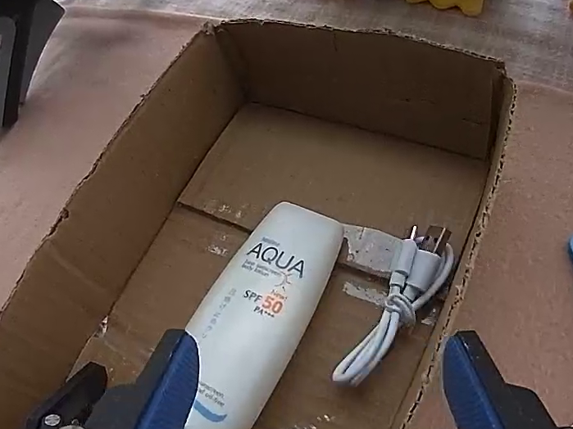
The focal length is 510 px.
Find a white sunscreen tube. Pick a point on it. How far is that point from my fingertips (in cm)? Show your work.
Where the fingertips would meet: pixel (323, 348), depth: about 12.9 cm
White sunscreen tube: pixel (250, 322), depth: about 19.8 cm
Forward = object depth - fingertip depth = 19.8 - 12.9 = 6.9 cm
Right of the fingertips: about -2.9 cm
Down from the fingertips: about 0.9 cm
Total distance = sqrt(forward^2 + right^2 + down^2) = sqrt(6.9^2 + (-2.9)^2 + 0.9^2) = 7.5 cm
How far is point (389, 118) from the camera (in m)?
0.26
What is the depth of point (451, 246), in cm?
21.8
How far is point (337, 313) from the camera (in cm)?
22.4
